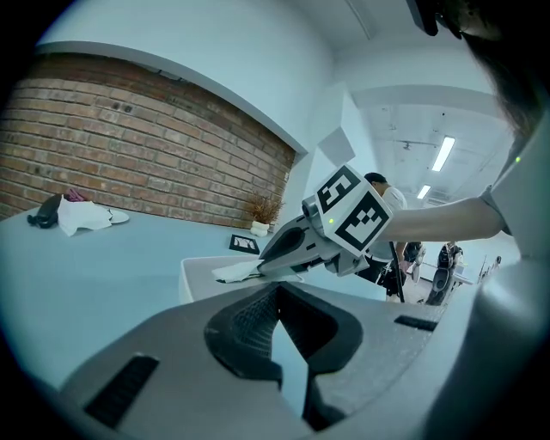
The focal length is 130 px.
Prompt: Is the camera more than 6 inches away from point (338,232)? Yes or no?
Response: No.

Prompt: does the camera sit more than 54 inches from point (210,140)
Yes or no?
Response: No.

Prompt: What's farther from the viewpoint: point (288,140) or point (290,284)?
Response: Point (288,140).

